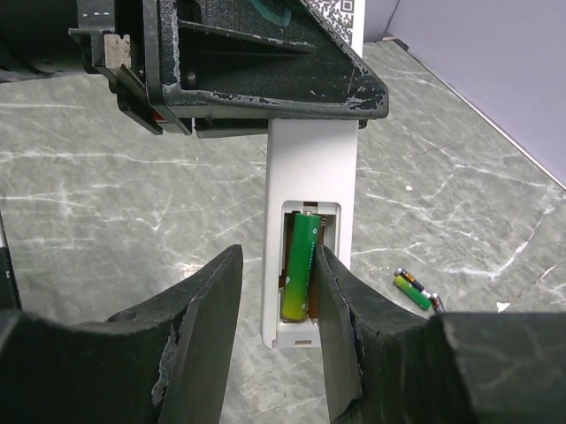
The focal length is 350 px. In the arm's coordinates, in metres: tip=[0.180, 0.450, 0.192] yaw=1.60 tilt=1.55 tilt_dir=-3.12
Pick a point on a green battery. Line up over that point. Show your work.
Green battery: at (307, 223)
Spot straight below the gripper: (277, 252)
Error right in the picture ≈ 0.008 m
Error up in the picture ≈ 0.004 m
Picture right, in the arm's axes = (cos(yaw), sin(yaw)) = (cos(1.60), sin(1.60)) = (-0.029, 1.000)
Picture up, in the arm's axes = (-sin(yaw), cos(yaw)) = (-1.000, -0.029)
Move = error right * picture right + error up * picture up = 0.008 * (-0.029, 1.000) + 0.004 * (-1.000, -0.029) = (-0.004, 0.008) m
New position = tip + move = (0.180, 0.450) + (-0.004, 0.008) = (0.176, 0.458) m
Distance to move = sqrt((-0.004)^2 + 0.008^2) = 0.009 m
Lined up already (within 0.02 m)? 0.009 < 0.02, so yes
